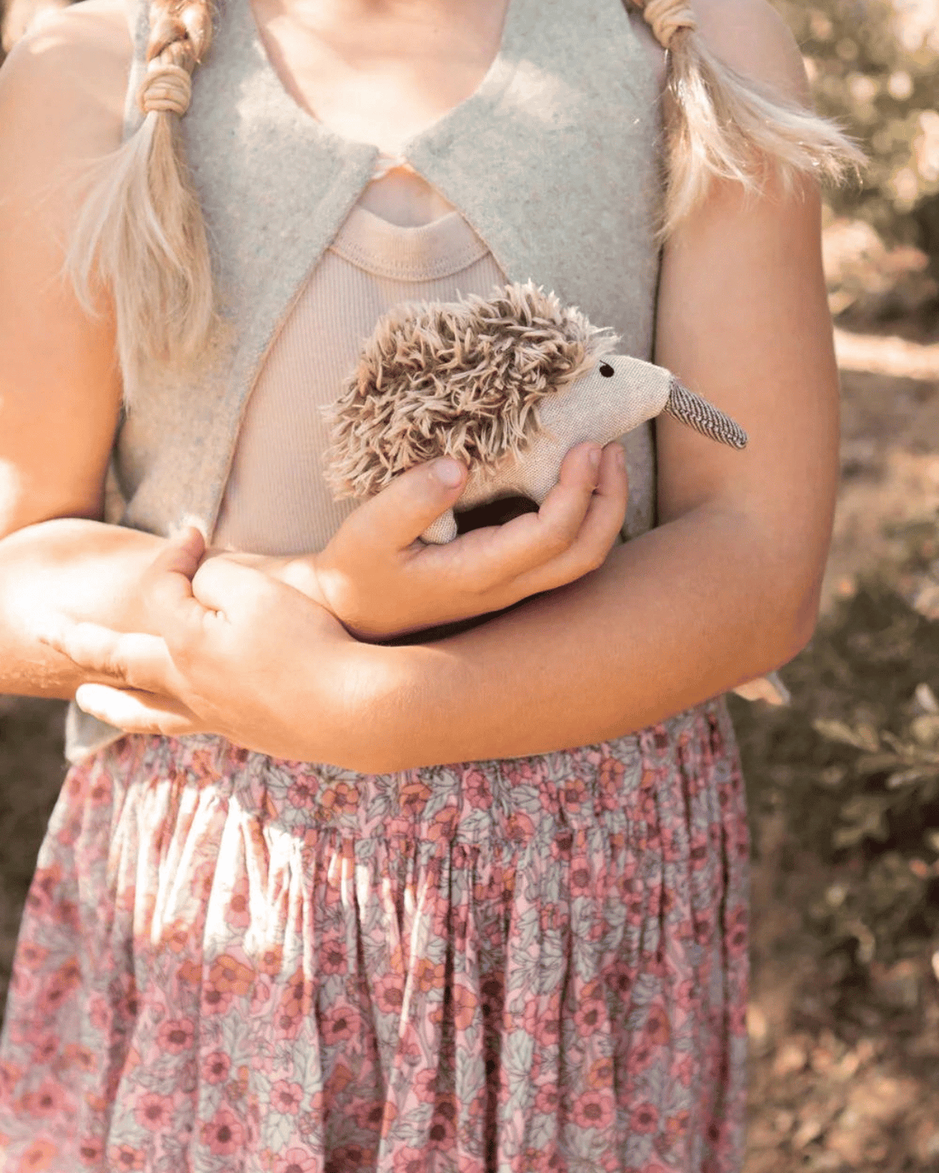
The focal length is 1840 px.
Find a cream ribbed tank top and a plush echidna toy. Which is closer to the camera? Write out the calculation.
Cream ribbed tank top: at (321, 366), depth ≈ 69.4 cm
Plush echidna toy: at (494, 397), depth ≈ 60.3 cm
Comparison: 60.3 < 69.4
Closer to the camera: plush echidna toy
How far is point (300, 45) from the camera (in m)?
0.720
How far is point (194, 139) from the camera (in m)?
0.706
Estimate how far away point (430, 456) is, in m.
0.609
